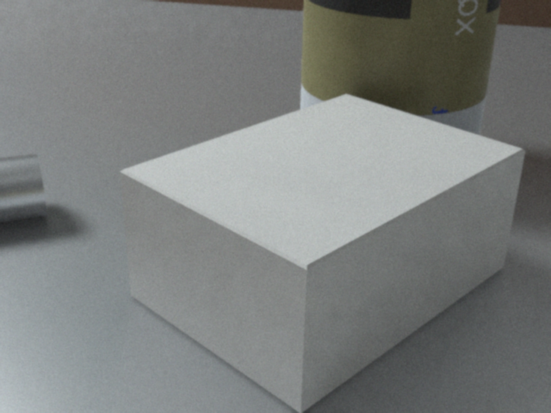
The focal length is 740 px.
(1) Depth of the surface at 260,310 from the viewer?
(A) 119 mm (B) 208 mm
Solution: (B)
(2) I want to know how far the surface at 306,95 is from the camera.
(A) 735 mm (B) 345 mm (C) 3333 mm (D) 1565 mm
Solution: (B)
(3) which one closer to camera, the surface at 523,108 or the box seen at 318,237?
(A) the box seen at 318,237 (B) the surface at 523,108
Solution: (A)
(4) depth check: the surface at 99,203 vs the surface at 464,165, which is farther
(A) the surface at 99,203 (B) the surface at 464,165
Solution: (A)
